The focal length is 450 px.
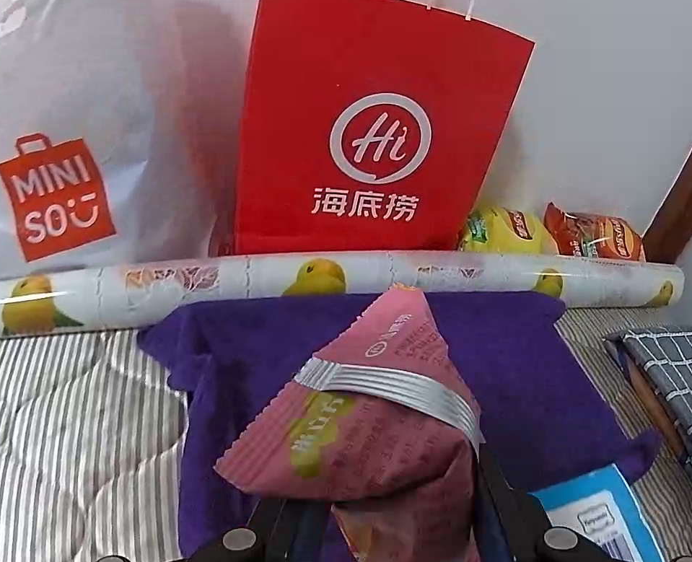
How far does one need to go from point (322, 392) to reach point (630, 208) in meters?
0.732

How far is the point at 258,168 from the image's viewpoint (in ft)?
1.159

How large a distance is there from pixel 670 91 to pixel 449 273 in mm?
473

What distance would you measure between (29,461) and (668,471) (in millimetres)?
550

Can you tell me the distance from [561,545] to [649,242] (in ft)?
2.630

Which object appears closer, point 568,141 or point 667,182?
point 568,141

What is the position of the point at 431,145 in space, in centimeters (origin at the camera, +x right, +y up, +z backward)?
(7.1, 11.9, -36.6)

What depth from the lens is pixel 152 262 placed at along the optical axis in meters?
0.338

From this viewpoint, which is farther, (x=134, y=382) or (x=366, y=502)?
(x=134, y=382)

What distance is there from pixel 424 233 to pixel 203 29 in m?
0.297

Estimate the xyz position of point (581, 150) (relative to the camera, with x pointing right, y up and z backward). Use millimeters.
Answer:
(317, 192, -535)

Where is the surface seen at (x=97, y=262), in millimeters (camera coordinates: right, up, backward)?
(-203, 21, -323)

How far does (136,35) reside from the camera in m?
0.239

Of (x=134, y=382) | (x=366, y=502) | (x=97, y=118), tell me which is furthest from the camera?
(x=134, y=382)

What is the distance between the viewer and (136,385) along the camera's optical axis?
311 mm

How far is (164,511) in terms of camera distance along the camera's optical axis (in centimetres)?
23.9

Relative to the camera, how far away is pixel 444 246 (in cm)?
44.5

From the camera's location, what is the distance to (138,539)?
21.9cm

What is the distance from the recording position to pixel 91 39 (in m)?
0.216

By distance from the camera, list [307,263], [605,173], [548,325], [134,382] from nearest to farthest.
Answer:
[134,382] < [307,263] < [548,325] < [605,173]

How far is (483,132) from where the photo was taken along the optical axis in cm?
36.7

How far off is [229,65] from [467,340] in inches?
13.72

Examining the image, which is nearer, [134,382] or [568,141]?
[134,382]
